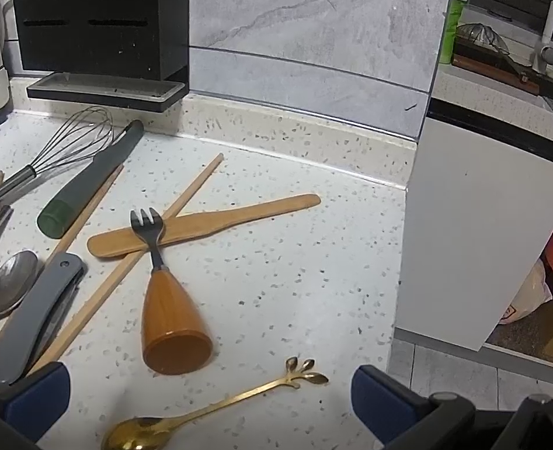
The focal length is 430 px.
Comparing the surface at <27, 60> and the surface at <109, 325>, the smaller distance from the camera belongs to the surface at <109, 325>.
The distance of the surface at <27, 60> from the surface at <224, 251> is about 282 millimeters.
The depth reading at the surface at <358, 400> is 128 millimeters.
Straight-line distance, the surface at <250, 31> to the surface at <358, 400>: 320 millimeters.
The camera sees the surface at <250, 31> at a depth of 353 millimeters.
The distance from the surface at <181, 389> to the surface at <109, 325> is 60 millimeters.
